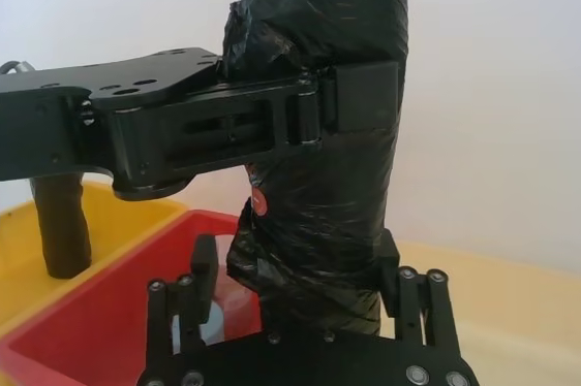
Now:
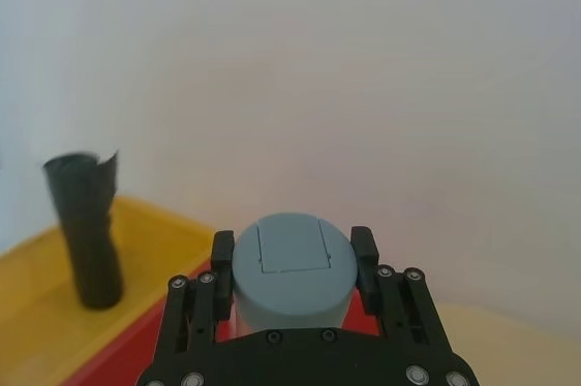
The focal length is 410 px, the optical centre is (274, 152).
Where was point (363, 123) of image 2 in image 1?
hidden
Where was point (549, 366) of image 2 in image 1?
[458, 285]
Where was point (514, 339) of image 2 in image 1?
[431, 265]
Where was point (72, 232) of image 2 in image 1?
[47, 200]
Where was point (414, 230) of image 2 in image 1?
hidden
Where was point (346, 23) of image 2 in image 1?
hidden
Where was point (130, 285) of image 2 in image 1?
[97, 260]
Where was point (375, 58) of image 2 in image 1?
hidden
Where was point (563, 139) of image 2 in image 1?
[457, 105]
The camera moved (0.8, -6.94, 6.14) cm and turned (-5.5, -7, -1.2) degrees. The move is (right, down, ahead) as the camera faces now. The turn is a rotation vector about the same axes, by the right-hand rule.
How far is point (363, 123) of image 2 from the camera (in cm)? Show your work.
Same point in image 1: hidden, so can't triangulate
Depth by eye ≈ 38.1 cm
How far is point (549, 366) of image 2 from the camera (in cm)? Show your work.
Same point in image 1: (458, 285)
Lens distortion: small
Corrected for the turn = (458, 285) rotated by (5.5, 7, 1.2) degrees = (513, 254)
Shift in y = 254 − 366 = -112 px
Pixels from centre = 254 − 152 = 102 px
Depth = (focal length × move down − pixels from centre × move ahead) ÷ shift = (410 × (-6.94) − 102 × 6.14) ÷ (-112) = (-2845.4 − 626.28) ÷ (-112) = -3471.68 ÷ (-112) = 31.0 cm
